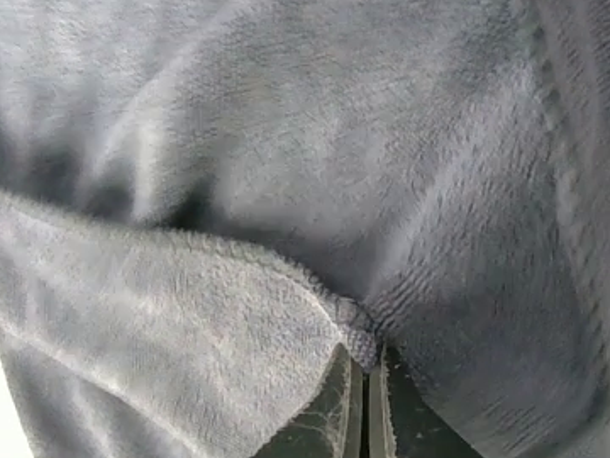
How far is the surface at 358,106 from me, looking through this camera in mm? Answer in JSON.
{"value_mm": 148}
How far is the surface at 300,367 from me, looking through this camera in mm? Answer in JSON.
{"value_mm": 167}
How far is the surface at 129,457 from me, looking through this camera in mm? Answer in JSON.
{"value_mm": 243}
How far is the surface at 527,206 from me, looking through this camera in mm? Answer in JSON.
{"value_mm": 120}
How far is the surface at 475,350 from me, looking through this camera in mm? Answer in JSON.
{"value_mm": 130}
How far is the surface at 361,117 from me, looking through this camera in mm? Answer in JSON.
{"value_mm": 148}
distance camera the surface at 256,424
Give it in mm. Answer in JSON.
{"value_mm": 185}
